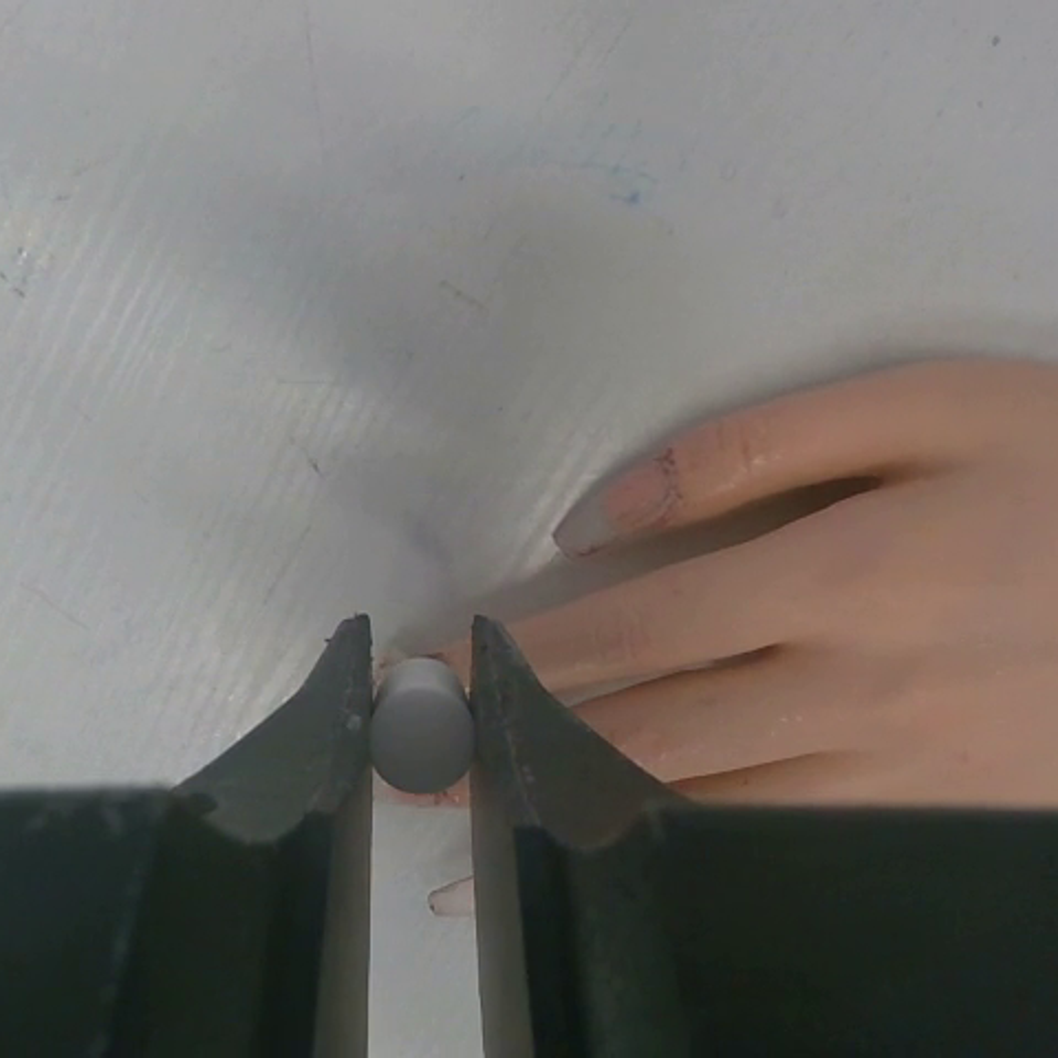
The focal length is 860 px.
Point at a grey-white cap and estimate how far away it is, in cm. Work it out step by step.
Location: (424, 732)
Endpoints: (422, 660), (422, 792)
Span in the image = 792 − 660 = 132 px
Actual span ≈ 1.9 cm
Depth = focal length × actual span / span in the image = 860 × 1.9 / 132 = 12.4 cm
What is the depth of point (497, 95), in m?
0.158
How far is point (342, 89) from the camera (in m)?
0.158
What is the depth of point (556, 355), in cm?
16.5
